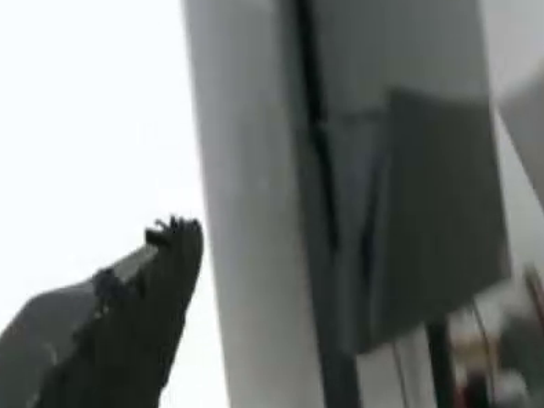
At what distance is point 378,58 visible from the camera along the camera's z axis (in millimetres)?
891

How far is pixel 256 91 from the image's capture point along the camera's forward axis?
1.014m

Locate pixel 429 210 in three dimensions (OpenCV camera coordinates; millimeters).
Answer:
(240, 6, 1004)

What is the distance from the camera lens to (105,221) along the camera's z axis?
953 millimetres

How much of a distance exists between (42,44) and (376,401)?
65.9cm

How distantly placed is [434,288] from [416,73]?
25.1 cm

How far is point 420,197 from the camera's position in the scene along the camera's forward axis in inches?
38.67

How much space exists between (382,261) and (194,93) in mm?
285

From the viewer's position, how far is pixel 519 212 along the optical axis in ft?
9.294

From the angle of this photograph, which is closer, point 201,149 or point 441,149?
point 201,149

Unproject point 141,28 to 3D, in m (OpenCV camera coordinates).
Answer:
(-0.158, -0.167, 0.922)

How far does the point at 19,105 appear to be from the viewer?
40.02 inches

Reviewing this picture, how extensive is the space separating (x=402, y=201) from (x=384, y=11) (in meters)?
0.202

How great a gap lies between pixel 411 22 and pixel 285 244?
31.8cm

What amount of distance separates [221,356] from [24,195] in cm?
34.0

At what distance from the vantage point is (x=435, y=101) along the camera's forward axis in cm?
109.8

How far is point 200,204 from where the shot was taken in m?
0.880

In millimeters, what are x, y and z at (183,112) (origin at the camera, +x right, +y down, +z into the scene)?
(-103, -85, 894)

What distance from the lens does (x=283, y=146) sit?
3.445ft
